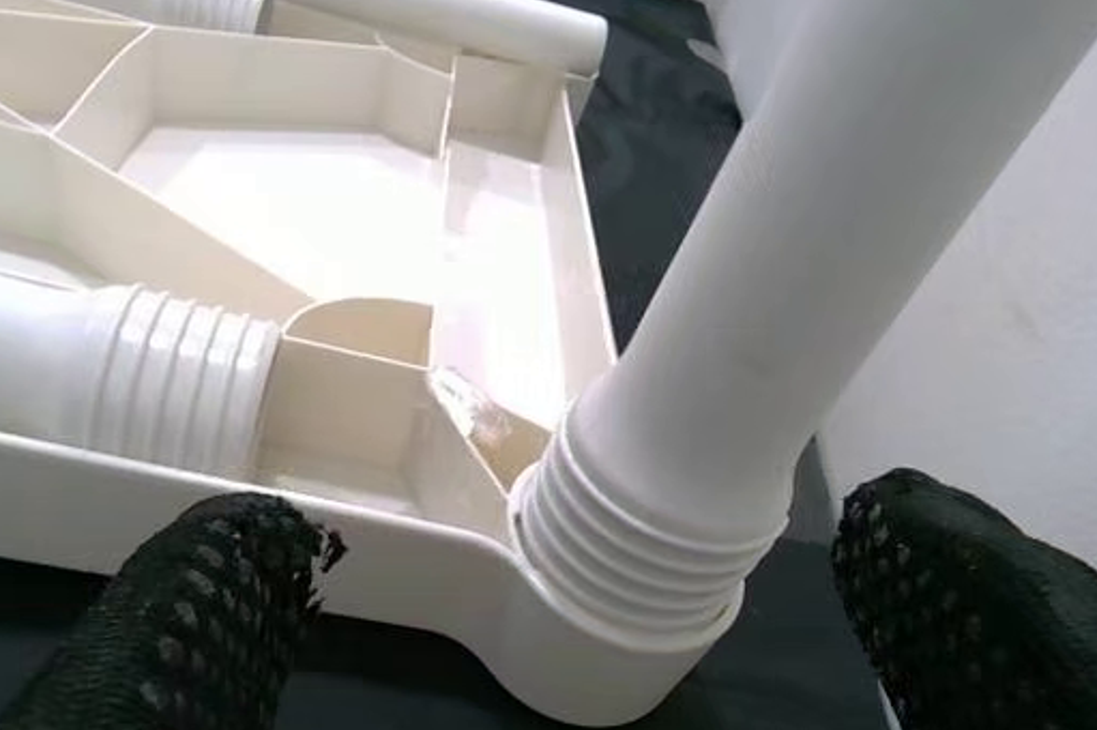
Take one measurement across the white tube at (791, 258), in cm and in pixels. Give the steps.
Actual size: about 3.3 cm
Endpoints: (704, 201), (890, 322)
Apparent size = sqrt((890 - 704)^2 + (322 - 201)^2) = 222 px
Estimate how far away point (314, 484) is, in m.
0.203
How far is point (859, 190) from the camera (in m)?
0.115
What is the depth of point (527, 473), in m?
0.177
